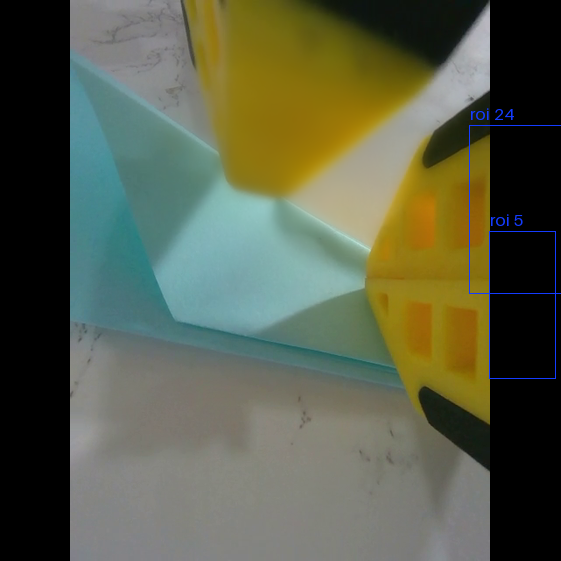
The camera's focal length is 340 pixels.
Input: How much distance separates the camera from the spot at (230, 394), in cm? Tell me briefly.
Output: I'd estimate 7.5 centimetres.
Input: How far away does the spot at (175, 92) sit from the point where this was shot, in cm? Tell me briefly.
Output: Approximately 13.3 centimetres.
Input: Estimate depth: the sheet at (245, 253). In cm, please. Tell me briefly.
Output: I'd say 9.2 centimetres.
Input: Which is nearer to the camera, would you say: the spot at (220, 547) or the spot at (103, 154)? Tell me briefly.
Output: The spot at (220, 547) is the nearer one.
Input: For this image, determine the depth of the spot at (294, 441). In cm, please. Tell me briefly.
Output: Maybe 7.1 centimetres.
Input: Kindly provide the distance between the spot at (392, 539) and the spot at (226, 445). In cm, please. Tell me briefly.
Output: It's about 3.6 centimetres.
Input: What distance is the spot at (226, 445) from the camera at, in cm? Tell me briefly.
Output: It's 6.9 centimetres away.
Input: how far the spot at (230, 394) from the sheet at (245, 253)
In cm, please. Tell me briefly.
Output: My estimate is 3.7 centimetres.
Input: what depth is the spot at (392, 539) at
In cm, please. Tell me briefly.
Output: It's about 6.4 centimetres away.
